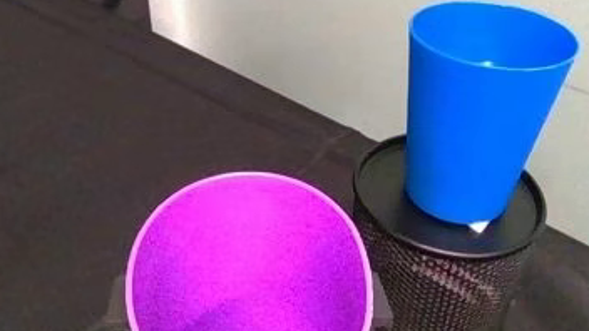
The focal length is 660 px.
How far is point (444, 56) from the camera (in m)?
0.245
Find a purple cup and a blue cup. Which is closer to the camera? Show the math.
Purple cup: pixel (250, 298), depth: about 17.6 cm
Blue cup: pixel (469, 97), depth: about 24.6 cm
Depths: 17.6 < 24.6
Closer to the camera: purple cup
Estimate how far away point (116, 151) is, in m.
0.492
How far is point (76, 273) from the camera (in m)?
0.391
